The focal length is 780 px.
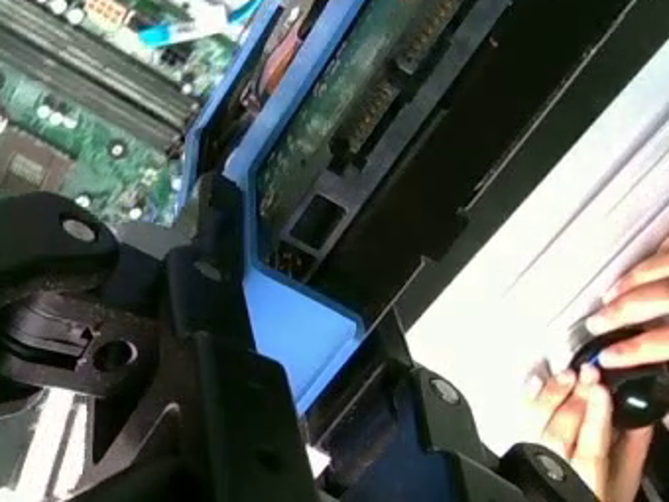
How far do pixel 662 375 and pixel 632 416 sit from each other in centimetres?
3.1

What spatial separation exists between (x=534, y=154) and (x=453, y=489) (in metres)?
0.198

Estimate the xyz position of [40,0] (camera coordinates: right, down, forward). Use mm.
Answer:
(-145, -124, 378)

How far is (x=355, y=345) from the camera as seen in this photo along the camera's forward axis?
0.127 metres

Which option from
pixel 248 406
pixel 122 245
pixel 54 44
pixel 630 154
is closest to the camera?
pixel 248 406

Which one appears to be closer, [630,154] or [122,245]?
[122,245]

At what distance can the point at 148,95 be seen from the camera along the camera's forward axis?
0.412m

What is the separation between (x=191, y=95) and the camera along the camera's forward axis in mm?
418

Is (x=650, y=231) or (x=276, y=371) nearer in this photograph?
(x=276, y=371)

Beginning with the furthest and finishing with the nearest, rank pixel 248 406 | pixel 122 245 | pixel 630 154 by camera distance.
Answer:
pixel 630 154, pixel 122 245, pixel 248 406

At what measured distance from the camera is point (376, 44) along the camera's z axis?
5.16 inches

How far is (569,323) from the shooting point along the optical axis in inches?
20.96

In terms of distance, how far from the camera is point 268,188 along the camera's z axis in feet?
0.490

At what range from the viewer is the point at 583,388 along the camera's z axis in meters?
0.507

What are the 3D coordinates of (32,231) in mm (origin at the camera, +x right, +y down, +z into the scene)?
(-39, -3, 97)

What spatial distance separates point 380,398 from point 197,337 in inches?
1.78

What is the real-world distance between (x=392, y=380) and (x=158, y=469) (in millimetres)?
58

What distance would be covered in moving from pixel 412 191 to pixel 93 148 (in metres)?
0.337

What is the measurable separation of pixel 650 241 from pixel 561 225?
57mm

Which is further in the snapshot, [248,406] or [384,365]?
[384,365]

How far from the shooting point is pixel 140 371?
11.0 centimetres

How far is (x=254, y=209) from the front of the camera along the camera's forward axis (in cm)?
14.4

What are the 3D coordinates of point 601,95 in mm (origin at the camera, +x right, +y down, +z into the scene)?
(86, -50, 273)
